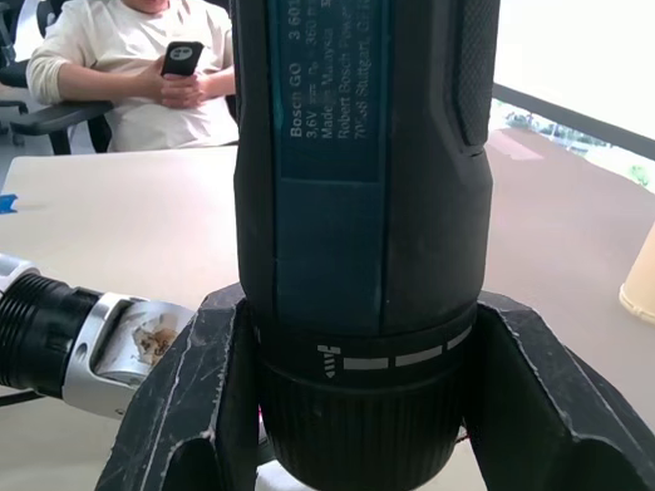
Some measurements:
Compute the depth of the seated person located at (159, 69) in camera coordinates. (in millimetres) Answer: 1184 mm
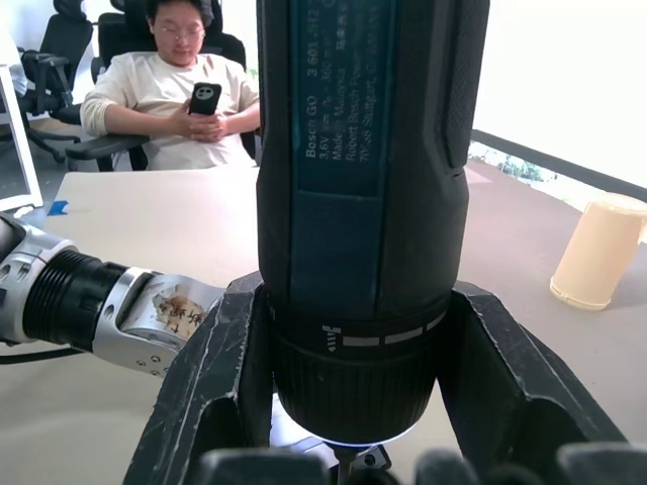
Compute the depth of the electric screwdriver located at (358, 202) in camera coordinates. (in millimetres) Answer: 61 mm
